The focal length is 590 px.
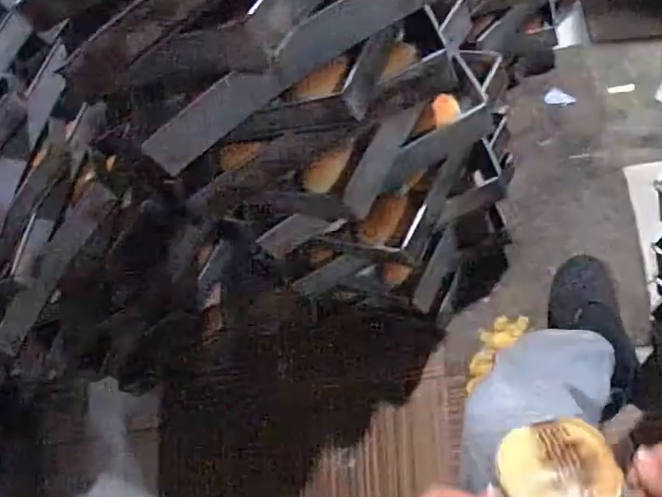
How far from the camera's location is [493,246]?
1.102 metres

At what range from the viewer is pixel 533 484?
384mm

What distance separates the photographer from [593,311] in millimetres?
945

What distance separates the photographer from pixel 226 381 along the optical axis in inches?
50.99

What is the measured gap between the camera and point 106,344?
147.5 centimetres

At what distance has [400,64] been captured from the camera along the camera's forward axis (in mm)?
778

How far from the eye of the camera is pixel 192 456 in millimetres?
1290

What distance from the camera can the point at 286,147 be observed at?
2.735 feet
